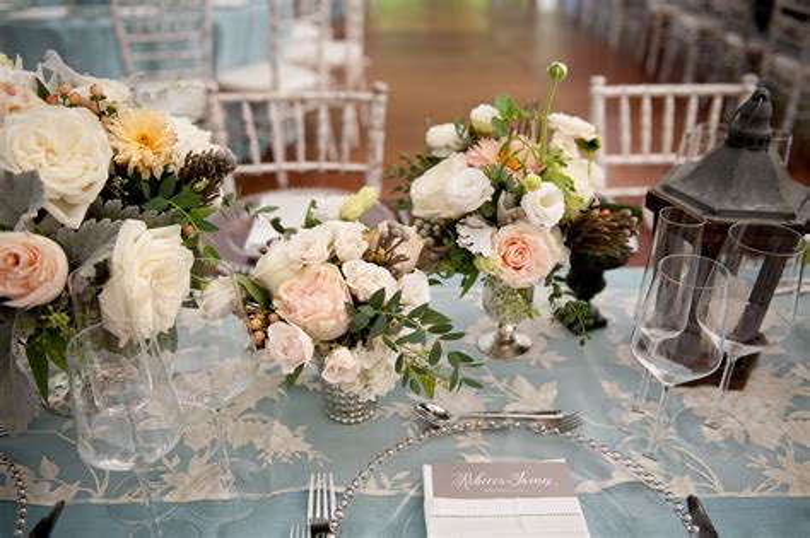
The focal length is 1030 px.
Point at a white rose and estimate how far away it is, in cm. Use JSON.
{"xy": [146, 280], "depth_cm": 89.9}
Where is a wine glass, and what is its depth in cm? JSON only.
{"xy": [216, 371], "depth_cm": 94.1}
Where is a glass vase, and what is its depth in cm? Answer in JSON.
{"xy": [506, 318], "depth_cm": 115.5}
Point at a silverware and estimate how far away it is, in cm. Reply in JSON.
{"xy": [448, 417], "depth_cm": 108.0}
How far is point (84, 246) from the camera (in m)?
0.926
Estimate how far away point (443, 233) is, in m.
1.088
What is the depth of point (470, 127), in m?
1.129
